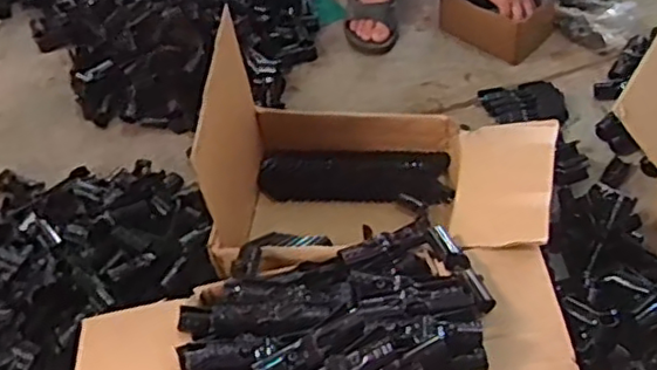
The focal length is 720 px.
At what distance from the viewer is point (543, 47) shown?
52.88 inches

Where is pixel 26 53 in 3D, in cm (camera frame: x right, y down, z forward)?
(-57.3, -25.4, 149.3)

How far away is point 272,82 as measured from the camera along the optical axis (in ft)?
4.27

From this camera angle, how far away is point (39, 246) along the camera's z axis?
3.640 ft

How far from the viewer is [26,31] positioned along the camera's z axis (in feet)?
5.02

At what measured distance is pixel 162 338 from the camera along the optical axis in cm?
88.0

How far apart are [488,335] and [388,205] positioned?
0.35 meters

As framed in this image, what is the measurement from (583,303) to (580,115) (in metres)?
0.47

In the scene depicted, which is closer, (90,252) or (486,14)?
(90,252)

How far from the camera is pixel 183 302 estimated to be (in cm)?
91.2

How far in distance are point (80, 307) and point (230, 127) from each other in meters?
0.30

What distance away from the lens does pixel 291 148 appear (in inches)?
47.18

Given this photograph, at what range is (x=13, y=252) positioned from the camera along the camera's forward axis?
1109 millimetres

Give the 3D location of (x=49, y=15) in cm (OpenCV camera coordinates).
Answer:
(-54.3, -33.6, 152.7)

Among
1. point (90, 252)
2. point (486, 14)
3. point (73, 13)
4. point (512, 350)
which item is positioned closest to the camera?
point (512, 350)

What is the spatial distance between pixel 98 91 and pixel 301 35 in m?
0.38

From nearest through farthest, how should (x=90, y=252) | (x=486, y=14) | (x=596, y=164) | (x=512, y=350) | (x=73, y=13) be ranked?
(x=512, y=350) → (x=90, y=252) → (x=596, y=164) → (x=486, y=14) → (x=73, y=13)

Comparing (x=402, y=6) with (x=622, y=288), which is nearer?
(x=622, y=288)

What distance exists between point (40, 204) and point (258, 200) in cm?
31.9

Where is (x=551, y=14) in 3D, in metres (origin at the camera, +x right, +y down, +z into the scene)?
(0.426, -0.328, 1.334)

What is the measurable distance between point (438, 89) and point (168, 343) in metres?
0.71

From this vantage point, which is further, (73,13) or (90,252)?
(73,13)

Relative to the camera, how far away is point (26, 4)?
157.1 centimetres
